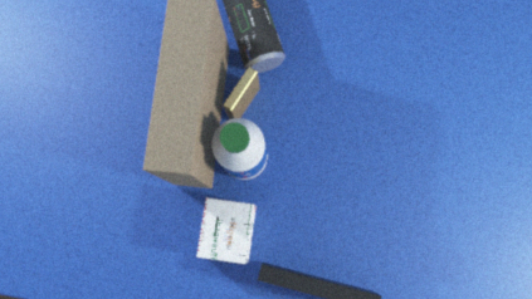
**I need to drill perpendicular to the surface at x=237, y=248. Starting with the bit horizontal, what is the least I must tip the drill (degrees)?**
90°

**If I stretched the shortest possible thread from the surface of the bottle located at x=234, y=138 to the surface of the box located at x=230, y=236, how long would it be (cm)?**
3 centimetres

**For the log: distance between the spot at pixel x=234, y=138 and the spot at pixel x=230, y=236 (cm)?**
13 centimetres

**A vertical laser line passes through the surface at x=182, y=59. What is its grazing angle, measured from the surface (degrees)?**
90°

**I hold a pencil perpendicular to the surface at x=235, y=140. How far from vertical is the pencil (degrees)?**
0°

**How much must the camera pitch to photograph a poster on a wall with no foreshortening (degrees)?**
80°

